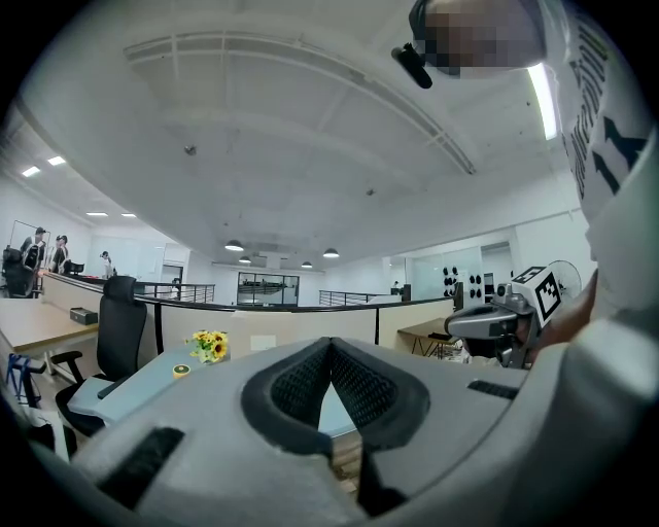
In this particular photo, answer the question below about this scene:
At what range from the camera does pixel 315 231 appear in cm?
614.7

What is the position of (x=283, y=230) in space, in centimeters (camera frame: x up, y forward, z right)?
(120.4, 600.8, -176.7)

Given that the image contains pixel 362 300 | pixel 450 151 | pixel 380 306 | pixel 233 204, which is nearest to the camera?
pixel 380 306

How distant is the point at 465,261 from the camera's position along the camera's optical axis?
374.2 cm

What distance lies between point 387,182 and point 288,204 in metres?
2.78

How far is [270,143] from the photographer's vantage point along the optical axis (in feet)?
7.66

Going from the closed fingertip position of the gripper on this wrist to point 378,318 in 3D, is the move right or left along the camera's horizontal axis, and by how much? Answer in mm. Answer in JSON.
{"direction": "right", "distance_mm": 495}

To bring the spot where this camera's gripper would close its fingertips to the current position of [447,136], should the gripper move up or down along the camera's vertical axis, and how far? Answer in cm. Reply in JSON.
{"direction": "up", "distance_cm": 191.7}

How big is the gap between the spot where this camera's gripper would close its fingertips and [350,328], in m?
1.33

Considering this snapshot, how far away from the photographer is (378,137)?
7.130 ft

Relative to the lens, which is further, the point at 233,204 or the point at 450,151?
the point at 233,204

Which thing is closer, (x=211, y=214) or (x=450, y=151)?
(x=450, y=151)

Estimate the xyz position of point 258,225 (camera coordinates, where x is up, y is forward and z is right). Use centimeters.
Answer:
(130.7, 556.2, -262.9)

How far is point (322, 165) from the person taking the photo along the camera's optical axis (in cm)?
292.8

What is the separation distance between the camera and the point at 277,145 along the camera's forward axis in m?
2.40

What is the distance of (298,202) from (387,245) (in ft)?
9.44

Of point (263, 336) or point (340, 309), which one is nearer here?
point (263, 336)

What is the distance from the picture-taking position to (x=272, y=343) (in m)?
0.51

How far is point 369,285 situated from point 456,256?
3.12m

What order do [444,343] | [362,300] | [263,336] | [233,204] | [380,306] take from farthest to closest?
[362,300], [233,204], [380,306], [444,343], [263,336]

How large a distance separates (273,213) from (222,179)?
77.65 inches

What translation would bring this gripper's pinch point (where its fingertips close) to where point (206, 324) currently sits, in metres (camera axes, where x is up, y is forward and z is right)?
(-0.391, 0.746, -0.838)

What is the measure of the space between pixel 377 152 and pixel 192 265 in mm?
6411

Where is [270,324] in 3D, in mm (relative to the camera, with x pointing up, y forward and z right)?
(-236, 521, -209)

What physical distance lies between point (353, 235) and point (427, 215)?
2.94m

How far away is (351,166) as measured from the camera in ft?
9.60

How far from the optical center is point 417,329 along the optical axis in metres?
1.49
